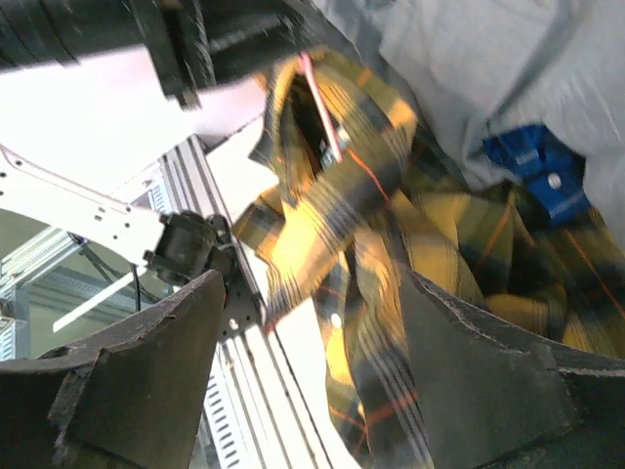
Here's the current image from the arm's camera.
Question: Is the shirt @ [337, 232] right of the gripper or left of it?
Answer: right

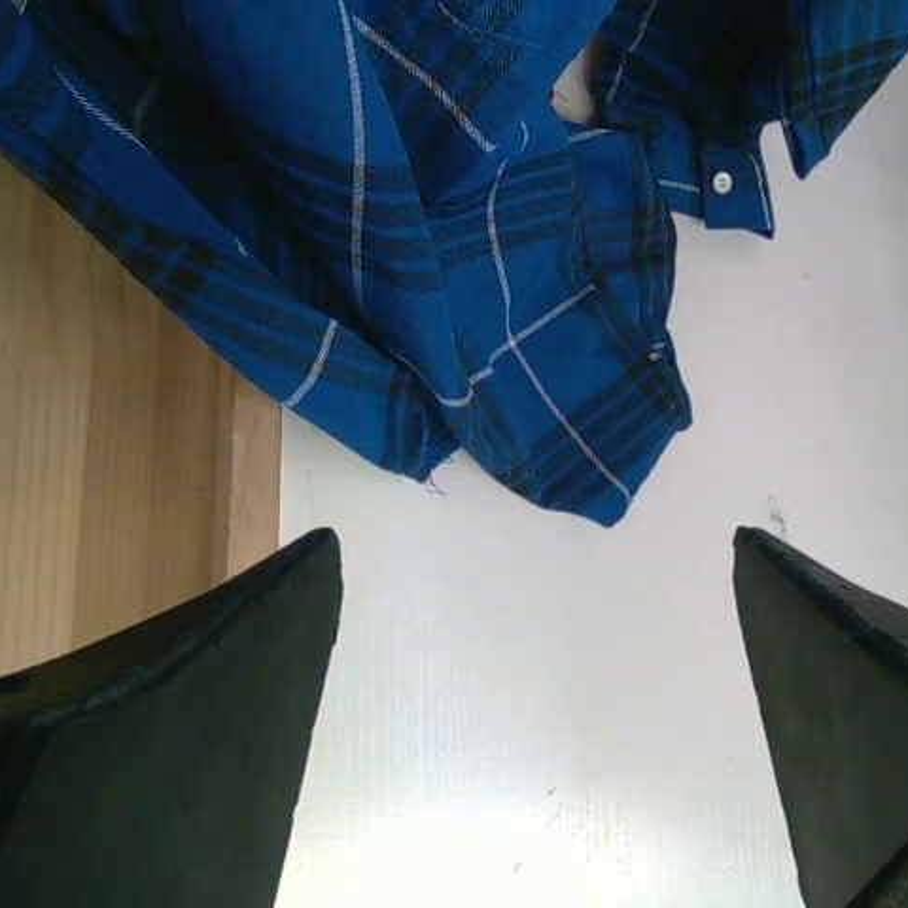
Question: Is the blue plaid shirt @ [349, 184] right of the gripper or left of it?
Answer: left

